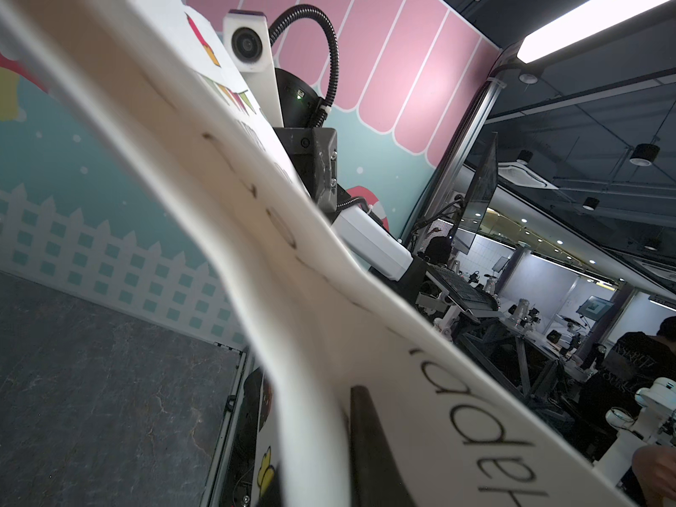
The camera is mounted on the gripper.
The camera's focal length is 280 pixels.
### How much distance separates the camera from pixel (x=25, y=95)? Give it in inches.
22.6

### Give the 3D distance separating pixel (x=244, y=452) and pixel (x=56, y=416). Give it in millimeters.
546

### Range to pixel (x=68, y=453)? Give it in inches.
15.0

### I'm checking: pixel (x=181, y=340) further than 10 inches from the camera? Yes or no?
Yes.

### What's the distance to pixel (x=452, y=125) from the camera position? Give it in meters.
0.725

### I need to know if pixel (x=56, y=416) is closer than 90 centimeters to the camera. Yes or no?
Yes.

